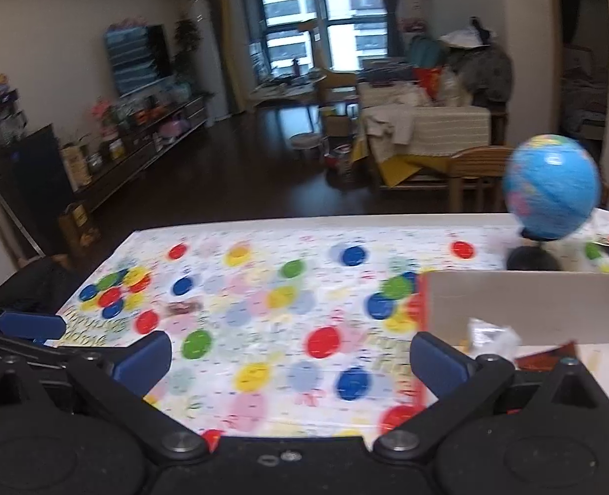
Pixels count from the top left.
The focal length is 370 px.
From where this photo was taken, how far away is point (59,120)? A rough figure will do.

8 feet.

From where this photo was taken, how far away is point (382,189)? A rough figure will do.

7 feet.

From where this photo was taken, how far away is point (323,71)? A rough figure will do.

13 feet.

